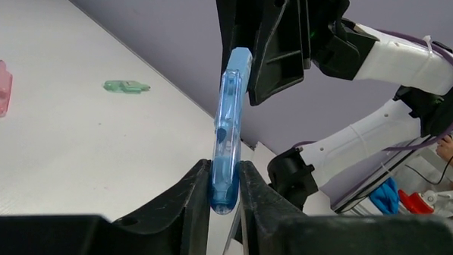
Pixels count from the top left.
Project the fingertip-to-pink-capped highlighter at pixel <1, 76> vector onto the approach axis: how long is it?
23.8 centimetres
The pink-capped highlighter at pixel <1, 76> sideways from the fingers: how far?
32.1 centimetres to the left
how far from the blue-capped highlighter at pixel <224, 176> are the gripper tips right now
1.6 centimetres
